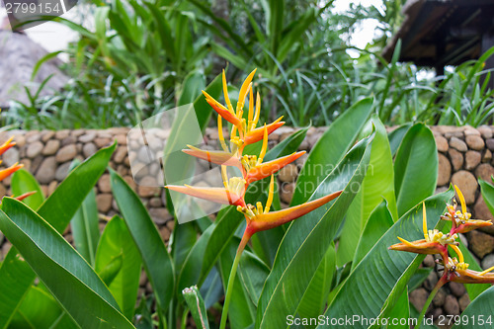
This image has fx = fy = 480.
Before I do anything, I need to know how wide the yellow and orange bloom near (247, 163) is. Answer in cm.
Close to 19.8 centimeters.
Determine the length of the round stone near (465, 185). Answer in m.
It's 0.111 meters long.
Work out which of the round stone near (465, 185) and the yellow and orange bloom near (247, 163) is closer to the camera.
Pretty sure it's the yellow and orange bloom.
